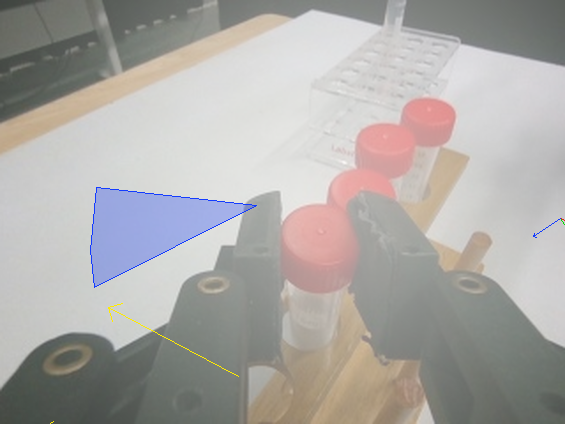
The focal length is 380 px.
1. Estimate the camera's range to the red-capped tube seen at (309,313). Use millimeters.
97
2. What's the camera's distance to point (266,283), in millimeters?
74
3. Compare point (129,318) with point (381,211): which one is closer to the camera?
point (381,211)
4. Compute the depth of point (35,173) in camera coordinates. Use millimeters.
333
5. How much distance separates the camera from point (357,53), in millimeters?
347
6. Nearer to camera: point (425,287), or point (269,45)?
point (425,287)
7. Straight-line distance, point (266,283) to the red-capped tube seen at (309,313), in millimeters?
28
